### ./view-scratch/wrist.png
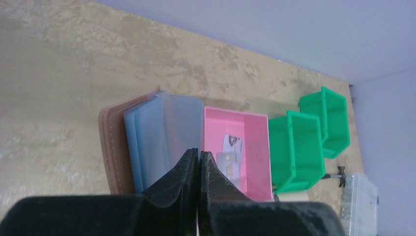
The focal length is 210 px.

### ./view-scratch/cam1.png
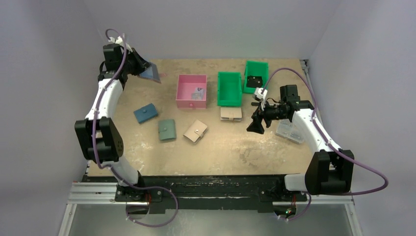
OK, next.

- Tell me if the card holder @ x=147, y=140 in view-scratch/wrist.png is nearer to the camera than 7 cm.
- Nope.
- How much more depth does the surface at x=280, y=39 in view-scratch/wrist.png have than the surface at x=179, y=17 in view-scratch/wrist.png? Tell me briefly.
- The surface at x=280, y=39 in view-scratch/wrist.png is farther by 9.8 cm.
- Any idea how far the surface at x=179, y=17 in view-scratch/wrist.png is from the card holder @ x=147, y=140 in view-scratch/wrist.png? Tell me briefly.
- Looks like 33.8 cm.
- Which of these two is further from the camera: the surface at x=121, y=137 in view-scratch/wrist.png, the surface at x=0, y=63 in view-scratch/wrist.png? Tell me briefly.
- The surface at x=0, y=63 in view-scratch/wrist.png is further.
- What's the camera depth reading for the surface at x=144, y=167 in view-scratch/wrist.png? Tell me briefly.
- Somewhere near 15.2 cm.
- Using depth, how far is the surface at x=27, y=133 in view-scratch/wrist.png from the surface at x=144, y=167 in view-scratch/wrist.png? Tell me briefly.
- I'd say 23.7 cm.
